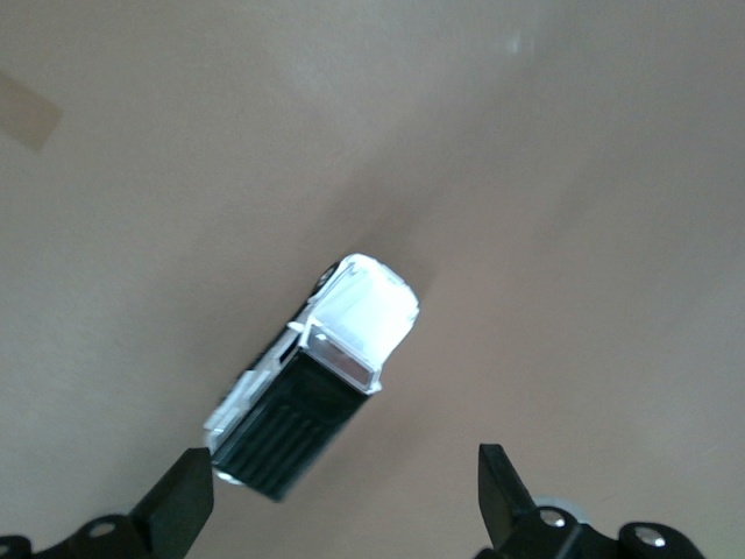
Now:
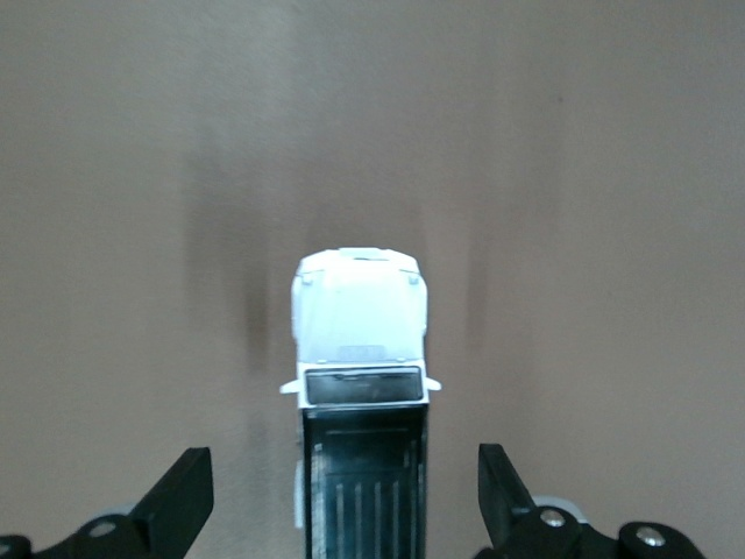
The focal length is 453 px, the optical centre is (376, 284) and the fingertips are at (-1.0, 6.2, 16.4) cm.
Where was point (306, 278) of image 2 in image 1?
[354, 268]
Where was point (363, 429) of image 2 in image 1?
[326, 379]
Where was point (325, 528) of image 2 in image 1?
[259, 421]
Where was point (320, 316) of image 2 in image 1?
[345, 298]
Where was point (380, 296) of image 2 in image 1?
[385, 310]
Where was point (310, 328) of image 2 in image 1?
[332, 301]
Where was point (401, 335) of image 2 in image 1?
[377, 343]
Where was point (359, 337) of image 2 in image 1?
[355, 327]
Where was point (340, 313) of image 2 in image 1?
[357, 303]
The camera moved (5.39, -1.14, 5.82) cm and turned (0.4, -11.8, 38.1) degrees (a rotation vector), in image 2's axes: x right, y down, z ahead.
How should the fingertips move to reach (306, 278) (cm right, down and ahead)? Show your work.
In image 1: (354, 268)
Lens distortion: small
Corrected for the turn = (354, 268) rotated by (-0.4, 11.8, -38.1) degrees = (437, 258)
Disparity in x = 437 - 306 = 131 px
Pixels from centre = 437 - 376 = 61 px
Depth = (focal length × move right - pixels from centre × move ahead) / disparity = (453 × 5.39 - 61 × 5.82) / 131 = (2441.67 - 355.02) / 131 = 2086.65 / 131 = 15.9 cm
Right of the camera = (x - centre x) × depth / focal length = (306 - 376) × 15.9 / 453 = -2.5 cm
Down from the camera = (y - centre y) × depth / focal length = (278 - 284) × 15.9 / 453 = -0.2 cm
From the fingertips = (right, down, depth) - fingertips = (-2.5, -0.2, 15.9) - (-1.0, 6.2, 16.4) = (-1.5, -6.4, -0.5) cm
Is that point where the fingertips would close? no
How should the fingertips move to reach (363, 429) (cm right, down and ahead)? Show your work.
In image 1: (326, 379)
Lens distortion: small
Corrected for the turn = (326, 379) rotated by (-0.4, 11.8, -38.1) degrees = (484, 364)
Disparity in x = 484 - 363 = 121 px
Pixels from centre = 484 - 376 = 108 px
Depth = (focal length × move right - pixels from centre × move ahead) / disparity = (453 × 5.39 - 108 × 5.82) / 121 = (2441.67 - 628.56) / 121 = 1813.11 / 121 = 15.0 cm
Right of the camera = (x - centre x) × depth / focal length = (363 - 376) × 15.0 / 453 = -0.4 cm
Down from the camera = (y - centre y) × depth / focal length = (429 - 284) × 15.0 / 453 = 4.8 cm
From the fingertips = (right, down, depth) - fingertips = (-0.4, 4.8, 15.0) - (-1.0, 6.2, 16.4) = (0.6, -1.4, -1.4) cm
Is that point where the fingertips would close? maybe
